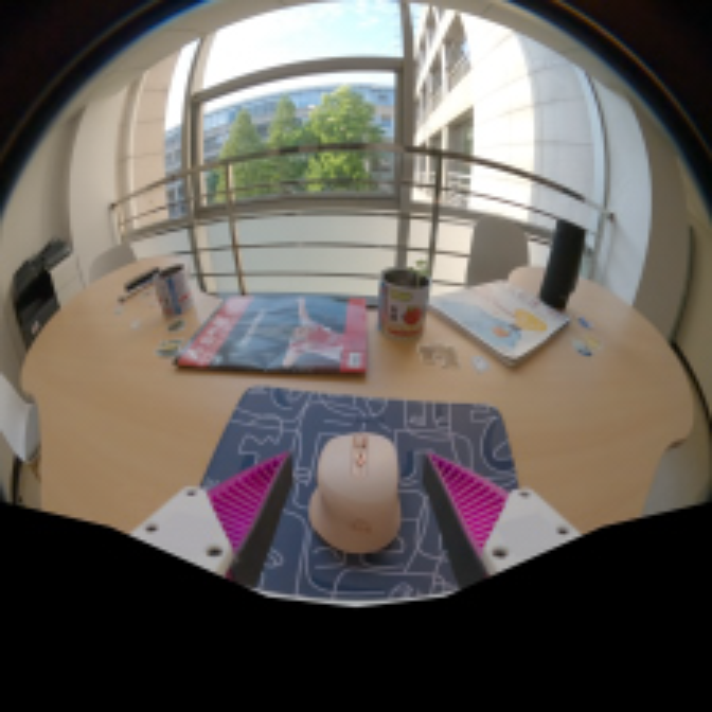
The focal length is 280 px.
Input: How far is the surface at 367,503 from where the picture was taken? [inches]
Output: Its depth is about 6.8 in.
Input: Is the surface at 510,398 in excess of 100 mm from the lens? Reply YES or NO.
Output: YES
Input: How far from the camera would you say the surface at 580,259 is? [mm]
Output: It's 445 mm away.
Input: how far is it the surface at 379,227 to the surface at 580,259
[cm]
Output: Approximately 135.7 cm.
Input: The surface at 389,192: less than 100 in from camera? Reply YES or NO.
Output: YES
